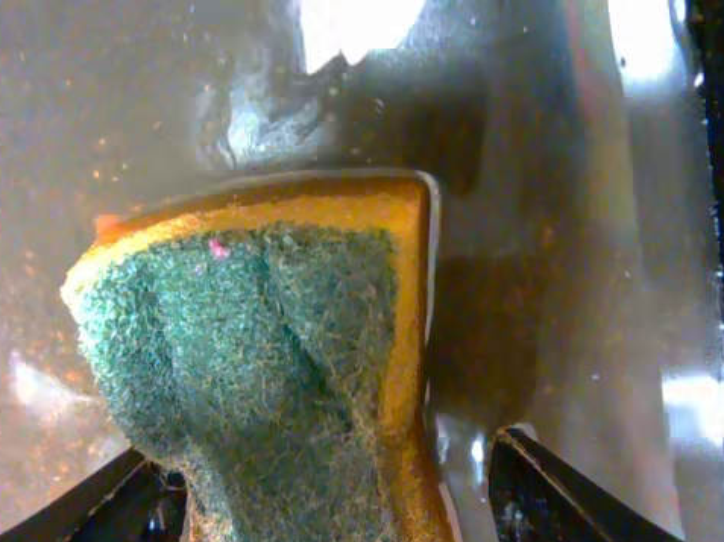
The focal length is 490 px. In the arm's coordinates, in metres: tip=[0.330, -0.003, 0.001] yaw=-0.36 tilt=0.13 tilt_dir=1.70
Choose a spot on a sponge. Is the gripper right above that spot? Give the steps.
Sponge: at (245, 296)
Going straight down, the gripper lands at: (336, 452)
Offset right in the image ≈ -0.012 m
Offset up in the image ≈ 0.037 m
Image right, in the arm's axes = (cos(yaw), sin(yaw)) = (cos(-0.36), sin(-0.36)) = (0.936, -0.352)
Image up, in the arm's axes = (-sin(yaw), cos(yaw)) = (0.352, 0.936)
Move = offset right × image right + offset up × image up = -0.012 × (0.936, -0.352) + 0.037 × (0.352, 0.936) = (0.002, 0.039) m
Target = tip + move = (0.330, -0.003) + (0.002, 0.039) = (0.332, 0.036) m
Distance to move = √(0.002² + 0.039²) = 0.039 m
Lined up (within 0.02 m)? 0.039 ≥ 0.02, so no
